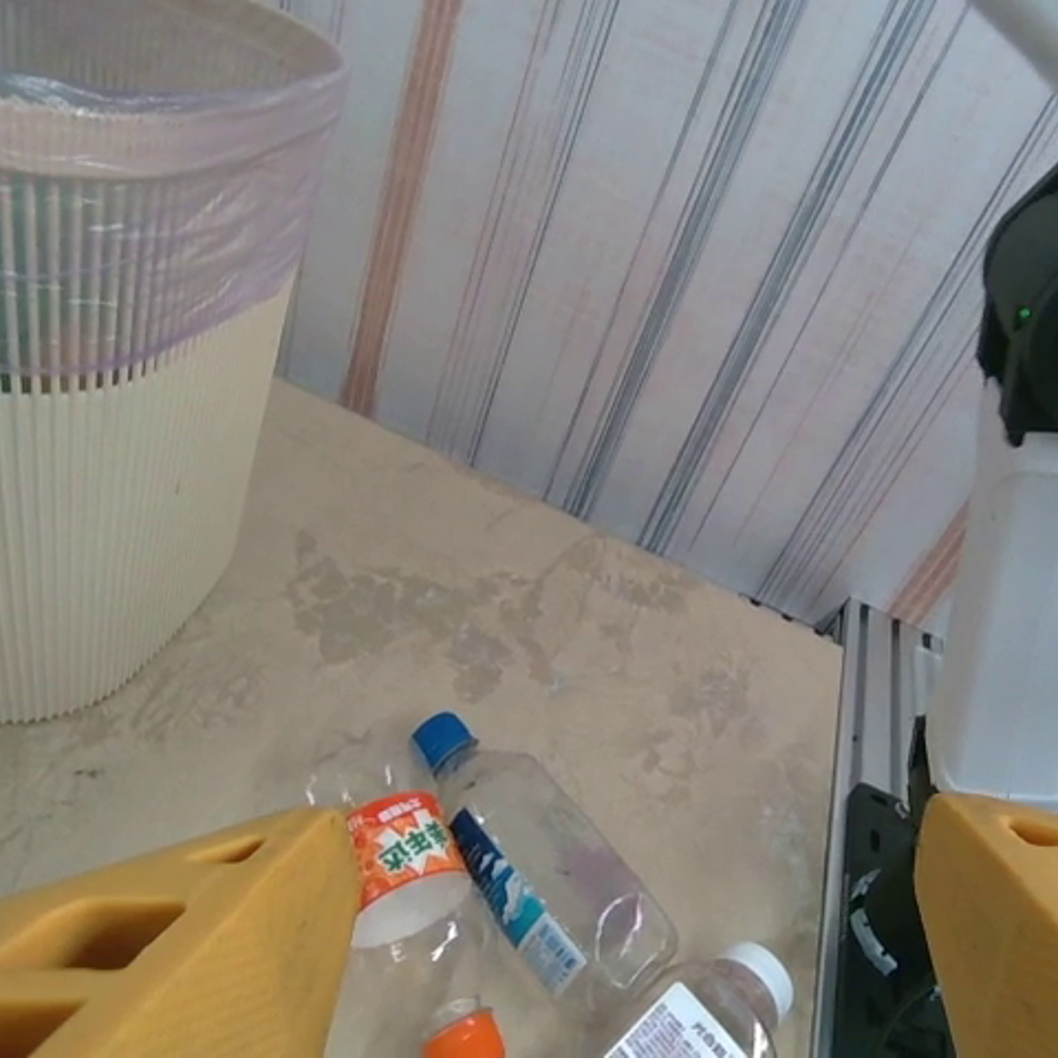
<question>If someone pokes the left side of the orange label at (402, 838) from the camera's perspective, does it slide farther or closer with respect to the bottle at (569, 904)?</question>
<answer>closer</answer>
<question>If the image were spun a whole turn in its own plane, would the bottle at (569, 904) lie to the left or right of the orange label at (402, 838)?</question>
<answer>right</answer>
